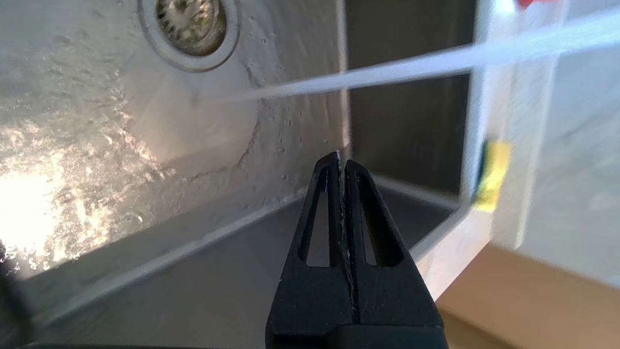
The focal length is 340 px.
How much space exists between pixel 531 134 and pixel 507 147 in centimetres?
5.5

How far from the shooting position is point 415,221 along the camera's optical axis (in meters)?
0.453

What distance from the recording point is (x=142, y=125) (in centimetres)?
34.5

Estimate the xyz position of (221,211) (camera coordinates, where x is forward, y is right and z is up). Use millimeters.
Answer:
(436, -115, -48)

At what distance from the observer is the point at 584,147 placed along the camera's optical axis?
45.8cm

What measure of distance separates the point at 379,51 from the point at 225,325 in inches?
15.63

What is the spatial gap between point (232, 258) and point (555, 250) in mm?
491

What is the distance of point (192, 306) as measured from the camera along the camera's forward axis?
32.6 centimetres

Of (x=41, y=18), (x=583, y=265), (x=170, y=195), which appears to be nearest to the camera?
(x=41, y=18)

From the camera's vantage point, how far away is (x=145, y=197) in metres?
0.361

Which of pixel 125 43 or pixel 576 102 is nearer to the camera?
pixel 125 43

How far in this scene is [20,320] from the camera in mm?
293

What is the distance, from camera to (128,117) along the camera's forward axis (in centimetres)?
33.3

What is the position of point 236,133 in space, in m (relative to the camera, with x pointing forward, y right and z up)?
(0.432, -0.094, 0.052)

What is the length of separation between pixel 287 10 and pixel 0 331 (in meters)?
0.452

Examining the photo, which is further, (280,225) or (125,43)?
(280,225)

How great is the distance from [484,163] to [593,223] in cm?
19.0

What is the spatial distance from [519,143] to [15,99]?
0.597 meters

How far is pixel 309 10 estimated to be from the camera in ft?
1.563

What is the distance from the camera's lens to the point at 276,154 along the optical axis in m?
0.486

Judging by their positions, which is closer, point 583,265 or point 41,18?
point 41,18

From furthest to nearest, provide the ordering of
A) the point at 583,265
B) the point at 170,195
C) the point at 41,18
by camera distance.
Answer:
the point at 583,265 → the point at 170,195 → the point at 41,18

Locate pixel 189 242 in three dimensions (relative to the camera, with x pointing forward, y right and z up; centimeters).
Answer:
(40.3, -14.6, -8.3)
